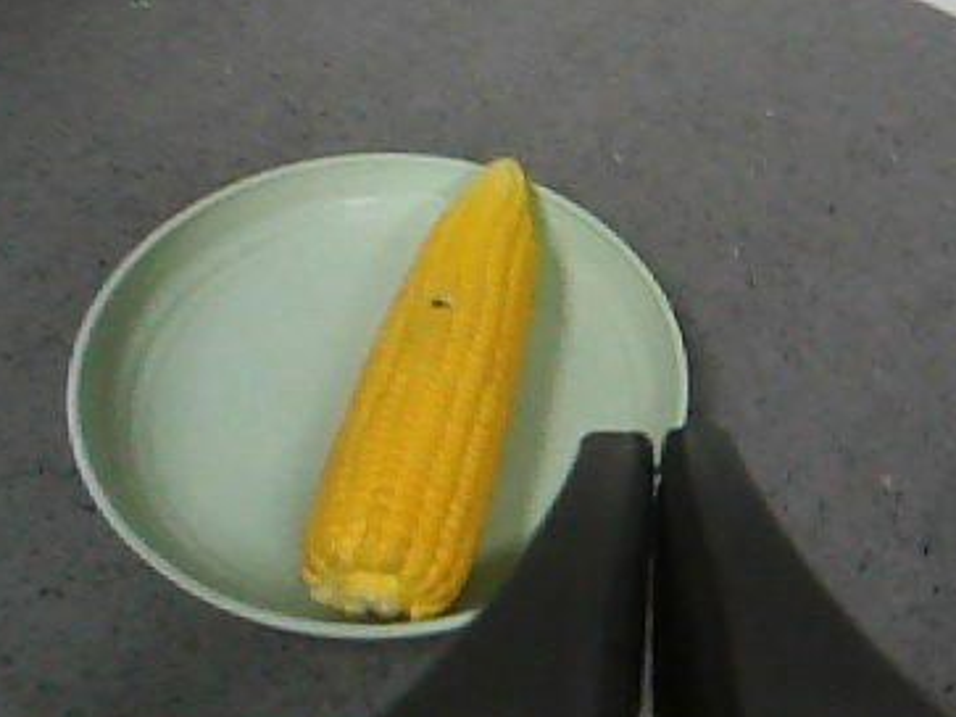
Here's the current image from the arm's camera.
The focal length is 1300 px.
Question: what is distance between the yellow corn cob at 401,507 and the green plate at 225,341
Answer: 11.6 cm.

Question: What's the minimum gripper opening that fits around the yellow corn cob at 401,507?
Answer: 4.7 cm.

Question: Given the green plate at 225,341 and the yellow corn cob at 401,507, return the one farther from the camera.
Answer: The green plate.

